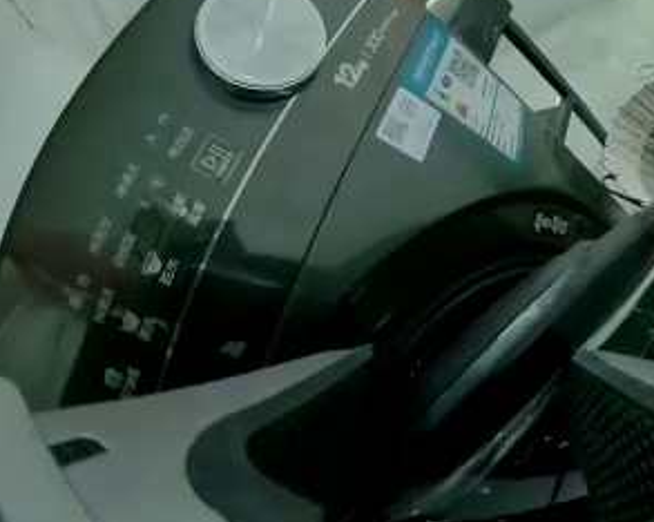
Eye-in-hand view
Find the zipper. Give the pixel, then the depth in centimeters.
I don't see any zipper in this image.
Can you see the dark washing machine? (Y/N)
Y
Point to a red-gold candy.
I don't see the red-gold candy anywhere in the frame.
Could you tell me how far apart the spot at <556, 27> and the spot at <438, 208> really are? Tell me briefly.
A string stretched from the spot at <556, 27> to the spot at <438, 208> would measure 268.6 centimeters.
